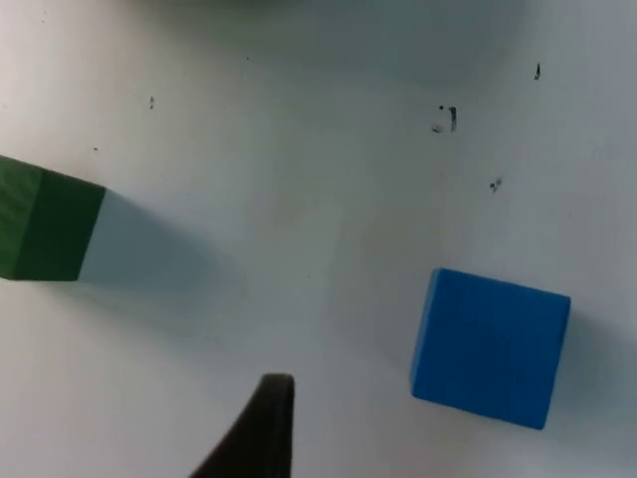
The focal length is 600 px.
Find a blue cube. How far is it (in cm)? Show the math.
Pixel: (492, 334)
Endpoints: (474, 412), (503, 282)
Size in the image = √((503 − 474)² + (412 − 282)²) = 133 px
Actual size ≈ 4.9 cm
Depth = focal length × actual size ÷ size in the image = 600 × 4.9 ÷ 133 = 22.1 cm
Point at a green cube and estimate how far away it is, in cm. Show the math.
Pixel: (50, 208)
Endpoints: (19, 279), (53, 172)
Size in the image = √((53 − 19)² + (279 − 172)²) = 112 px
Actual size ≈ 4.8 cm
Depth = focal length × actual size ÷ size in the image = 600 × 4.8 ÷ 112 = 25.7 cm
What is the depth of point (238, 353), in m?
0.291
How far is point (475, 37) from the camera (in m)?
0.285
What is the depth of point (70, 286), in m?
0.305
